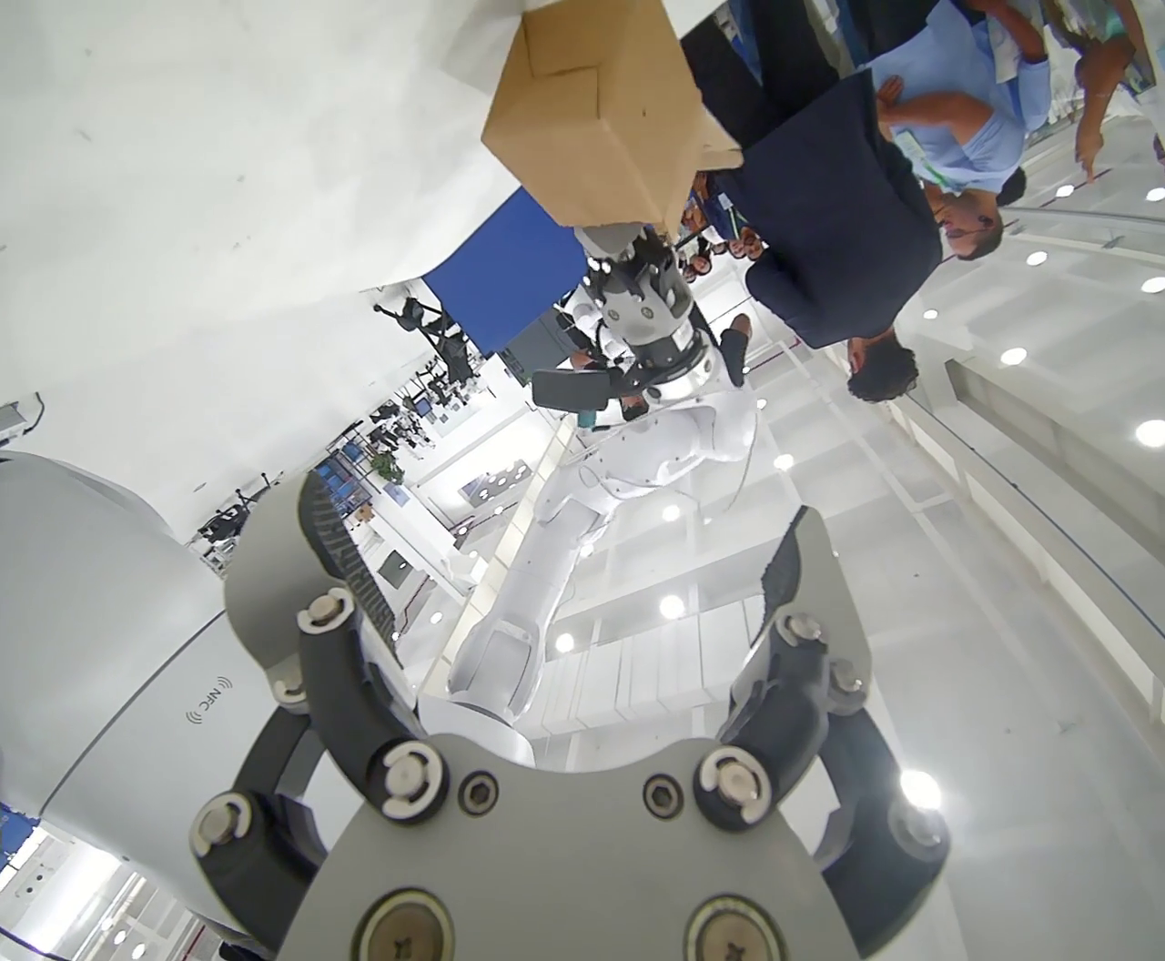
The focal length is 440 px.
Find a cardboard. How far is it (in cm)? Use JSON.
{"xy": [601, 121], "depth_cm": 19.1}
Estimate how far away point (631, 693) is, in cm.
567.8
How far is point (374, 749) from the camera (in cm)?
6.1
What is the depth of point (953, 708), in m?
3.806
